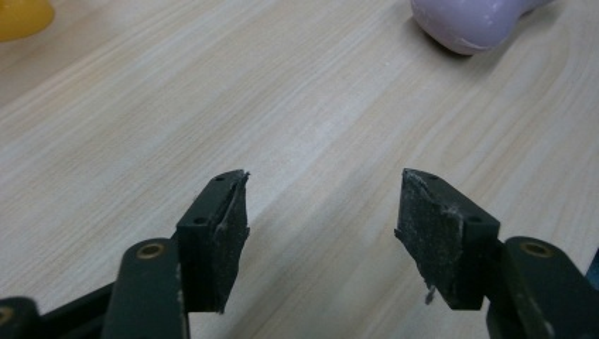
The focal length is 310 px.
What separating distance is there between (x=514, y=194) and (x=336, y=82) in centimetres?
9.7

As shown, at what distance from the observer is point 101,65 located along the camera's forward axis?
0.147 metres

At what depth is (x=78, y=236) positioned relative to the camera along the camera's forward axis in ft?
0.371

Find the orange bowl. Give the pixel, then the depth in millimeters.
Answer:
[20,19], 147 millimeters

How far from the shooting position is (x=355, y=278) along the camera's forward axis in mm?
116

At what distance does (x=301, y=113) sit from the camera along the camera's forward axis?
0.145 m

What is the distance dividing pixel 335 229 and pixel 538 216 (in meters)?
0.091

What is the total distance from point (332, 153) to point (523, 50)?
13.8 centimetres

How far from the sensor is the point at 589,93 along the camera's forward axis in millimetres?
166

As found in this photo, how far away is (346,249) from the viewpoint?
4.71 inches

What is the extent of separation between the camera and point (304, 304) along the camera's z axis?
11.0cm

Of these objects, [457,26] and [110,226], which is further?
[457,26]

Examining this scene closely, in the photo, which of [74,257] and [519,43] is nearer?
[74,257]

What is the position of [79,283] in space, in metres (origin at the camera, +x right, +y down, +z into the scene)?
(-0.077, 0.040, 0.107)

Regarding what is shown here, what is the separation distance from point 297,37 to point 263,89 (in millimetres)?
40

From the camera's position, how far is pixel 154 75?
0.147 meters

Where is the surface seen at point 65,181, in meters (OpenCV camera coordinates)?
(-0.093, 0.005, 0.121)

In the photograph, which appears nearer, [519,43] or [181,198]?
[181,198]
